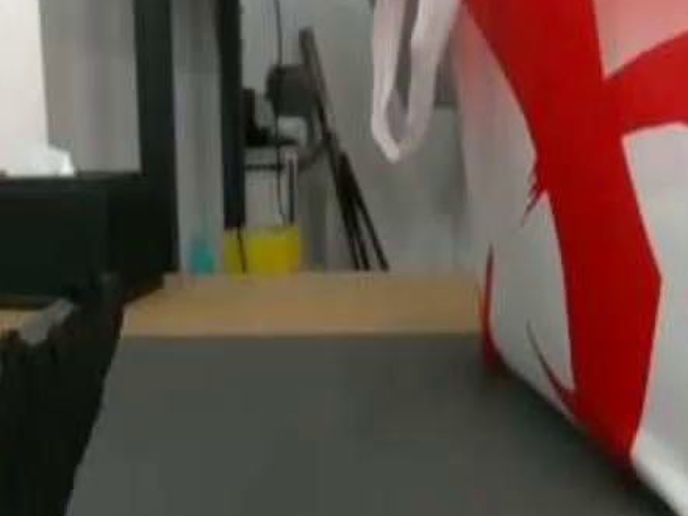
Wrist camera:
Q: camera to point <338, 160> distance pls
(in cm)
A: 270.2
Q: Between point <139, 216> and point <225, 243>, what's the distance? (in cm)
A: 34.9
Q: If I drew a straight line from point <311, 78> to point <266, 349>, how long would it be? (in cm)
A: 202.7
